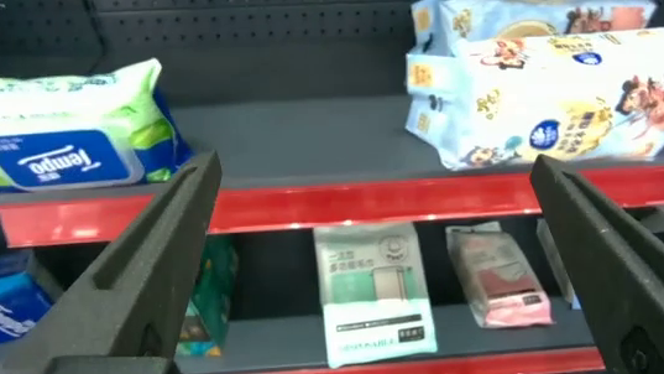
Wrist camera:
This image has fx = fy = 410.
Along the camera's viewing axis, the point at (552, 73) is 12 inches out.
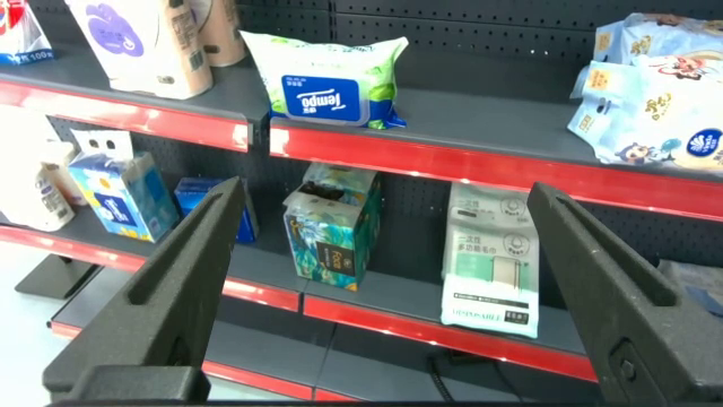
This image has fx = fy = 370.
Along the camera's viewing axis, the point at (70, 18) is 29 inches out.
